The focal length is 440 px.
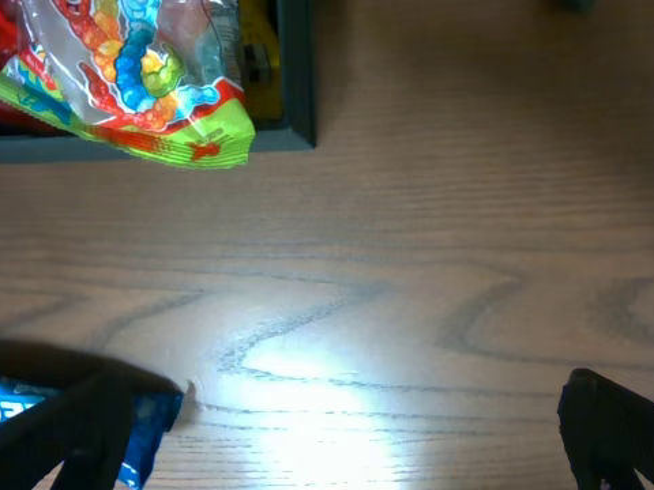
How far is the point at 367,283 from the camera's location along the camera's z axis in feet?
0.890

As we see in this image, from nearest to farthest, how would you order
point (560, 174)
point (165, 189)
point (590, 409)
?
point (590, 409)
point (560, 174)
point (165, 189)

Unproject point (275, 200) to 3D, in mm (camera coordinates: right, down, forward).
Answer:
(-31, -27, 272)

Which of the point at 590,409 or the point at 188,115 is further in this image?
the point at 188,115

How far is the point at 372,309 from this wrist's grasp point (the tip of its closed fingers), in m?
0.179

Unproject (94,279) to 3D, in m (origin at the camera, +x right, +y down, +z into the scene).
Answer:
(-0.149, 0.022, 0.288)

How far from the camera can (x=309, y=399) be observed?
0.924 feet

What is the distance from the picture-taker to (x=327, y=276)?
0.273 meters

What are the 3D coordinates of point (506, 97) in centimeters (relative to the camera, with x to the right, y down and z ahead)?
(10.5, -8.6, 25.3)

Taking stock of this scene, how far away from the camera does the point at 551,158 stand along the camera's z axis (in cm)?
25.4

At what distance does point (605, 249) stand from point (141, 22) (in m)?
0.268

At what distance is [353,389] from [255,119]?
177mm

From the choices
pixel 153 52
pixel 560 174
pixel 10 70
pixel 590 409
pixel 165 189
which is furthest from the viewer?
pixel 165 189

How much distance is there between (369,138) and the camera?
0.263 metres

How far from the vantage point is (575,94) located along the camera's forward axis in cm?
24.9

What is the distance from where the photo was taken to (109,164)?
28.0cm

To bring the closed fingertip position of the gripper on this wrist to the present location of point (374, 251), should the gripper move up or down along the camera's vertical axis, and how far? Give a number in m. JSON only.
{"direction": "up", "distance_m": 0.031}

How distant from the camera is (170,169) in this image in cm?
27.7

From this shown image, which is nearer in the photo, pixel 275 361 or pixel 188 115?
pixel 188 115

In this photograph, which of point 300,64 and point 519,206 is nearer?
point 300,64

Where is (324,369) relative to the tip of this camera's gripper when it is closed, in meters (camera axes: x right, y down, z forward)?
(-0.004, 0.044, 0.184)

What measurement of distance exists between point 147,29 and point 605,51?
0.243m

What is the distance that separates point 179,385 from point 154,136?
171mm

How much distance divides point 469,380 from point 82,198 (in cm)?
26.8

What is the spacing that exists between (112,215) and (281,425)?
17.1cm

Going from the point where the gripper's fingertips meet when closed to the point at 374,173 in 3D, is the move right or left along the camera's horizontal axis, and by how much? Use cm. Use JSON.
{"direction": "right", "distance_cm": 2.5}

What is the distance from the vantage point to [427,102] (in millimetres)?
258
